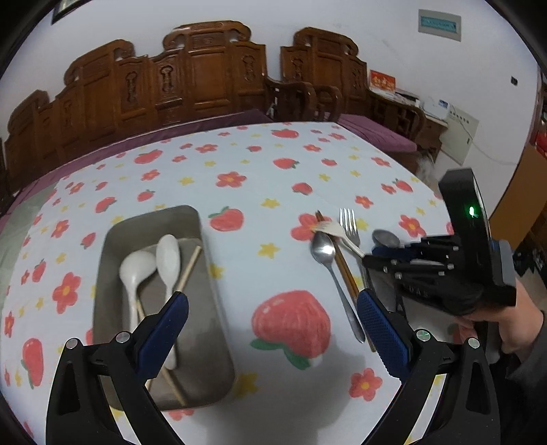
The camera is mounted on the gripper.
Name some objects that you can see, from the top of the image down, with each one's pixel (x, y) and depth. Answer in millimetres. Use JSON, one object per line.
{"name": "carved wooden sofa", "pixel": [316, 56], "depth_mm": 1017}
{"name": "purple seat cushion", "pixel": [253, 116], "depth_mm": 1022}
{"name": "purple seat cushion", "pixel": [385, 140], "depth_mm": 887}
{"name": "silver metal fork", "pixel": [347, 220], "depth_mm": 299}
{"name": "silver metal spoon", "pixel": [322, 249], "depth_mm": 250}
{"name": "white plastic spoon", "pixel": [168, 255], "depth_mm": 222}
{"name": "white plastic spoon", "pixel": [137, 266], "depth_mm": 201}
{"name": "brown wooden chopstick", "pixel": [348, 279], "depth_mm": 231}
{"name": "gray metal tray", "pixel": [204, 373], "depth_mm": 153}
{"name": "light wooden chopstick", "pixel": [165, 373], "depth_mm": 147}
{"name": "brown wooden chopstick", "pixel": [180, 395], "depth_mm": 134}

